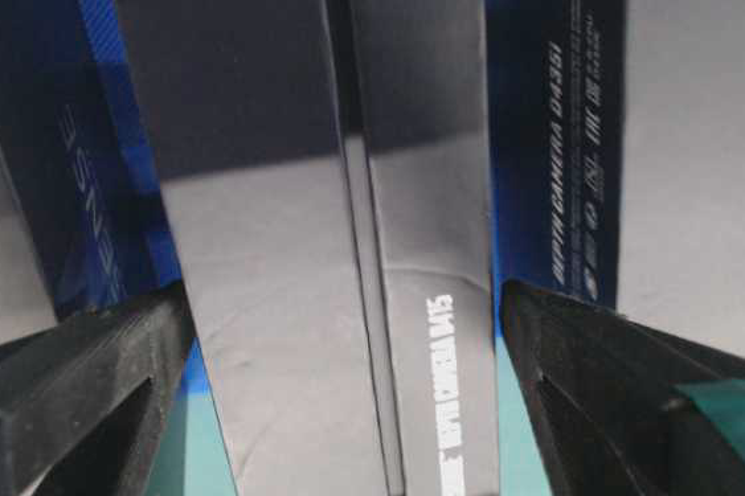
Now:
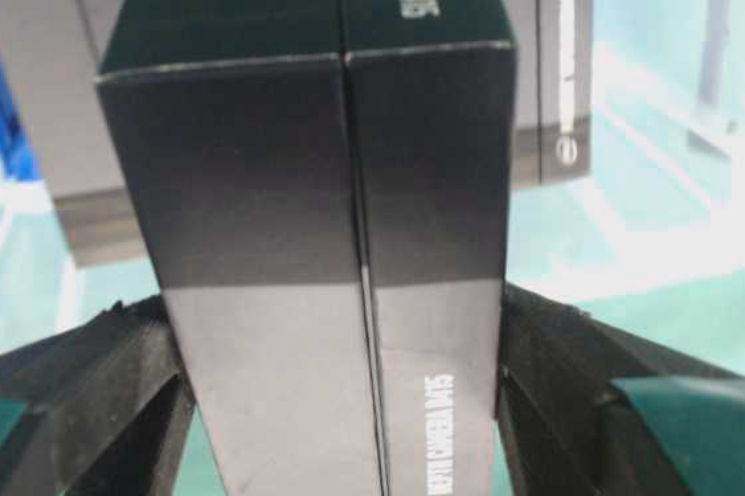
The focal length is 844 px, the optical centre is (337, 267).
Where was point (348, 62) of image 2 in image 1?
moved
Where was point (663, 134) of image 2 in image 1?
out of view
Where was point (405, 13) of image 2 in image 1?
out of view
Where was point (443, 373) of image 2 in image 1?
moved
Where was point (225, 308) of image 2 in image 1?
moved
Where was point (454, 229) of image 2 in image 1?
moved
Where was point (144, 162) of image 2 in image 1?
moved
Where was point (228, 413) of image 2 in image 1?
moved
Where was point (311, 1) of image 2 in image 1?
out of view
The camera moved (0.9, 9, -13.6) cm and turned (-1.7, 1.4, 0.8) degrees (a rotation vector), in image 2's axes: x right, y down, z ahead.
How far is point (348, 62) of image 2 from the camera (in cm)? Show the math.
Match in image 1: it moved, so can't triangulate
Depth by eye ≈ 10.1 cm
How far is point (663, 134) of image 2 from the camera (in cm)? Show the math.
Match in image 1: out of view, so can't triangulate
Depth by eye ≈ 36.0 cm
